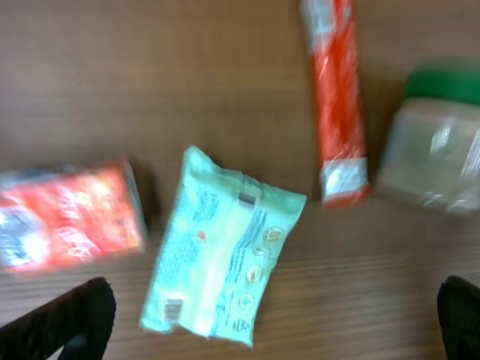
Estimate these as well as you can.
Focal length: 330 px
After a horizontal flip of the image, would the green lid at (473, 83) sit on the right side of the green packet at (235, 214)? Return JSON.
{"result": "no"}
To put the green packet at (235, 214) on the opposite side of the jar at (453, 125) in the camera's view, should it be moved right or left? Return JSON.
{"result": "right"}
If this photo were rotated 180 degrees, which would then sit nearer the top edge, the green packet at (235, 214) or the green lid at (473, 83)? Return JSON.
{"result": "the green packet"}
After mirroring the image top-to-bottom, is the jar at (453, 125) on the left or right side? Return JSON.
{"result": "right"}
